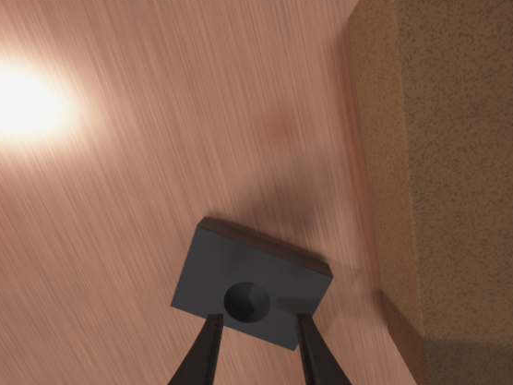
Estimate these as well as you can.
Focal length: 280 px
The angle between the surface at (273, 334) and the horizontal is 0 degrees.
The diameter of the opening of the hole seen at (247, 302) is 1.0 inches.
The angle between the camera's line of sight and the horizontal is 77 degrees.
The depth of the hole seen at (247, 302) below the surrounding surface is 0.4 inches.
